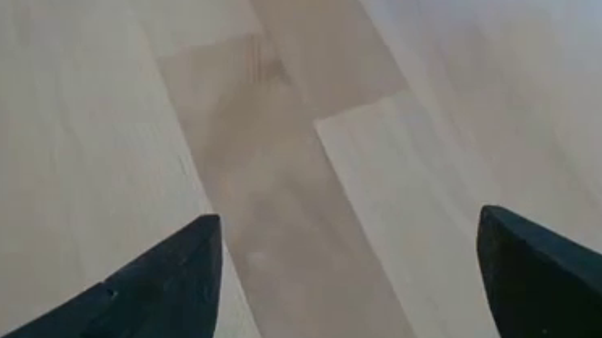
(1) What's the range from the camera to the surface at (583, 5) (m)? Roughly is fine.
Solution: Around 0.25 meters.
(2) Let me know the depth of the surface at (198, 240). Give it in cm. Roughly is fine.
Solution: Around 9 centimeters.
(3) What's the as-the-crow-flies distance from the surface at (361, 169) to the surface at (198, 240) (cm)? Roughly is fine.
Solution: Straight line: 11 centimeters.
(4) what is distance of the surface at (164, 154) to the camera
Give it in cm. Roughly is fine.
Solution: About 18 centimeters.
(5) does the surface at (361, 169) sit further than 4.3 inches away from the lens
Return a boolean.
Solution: true
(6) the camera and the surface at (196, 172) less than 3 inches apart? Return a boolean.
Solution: false
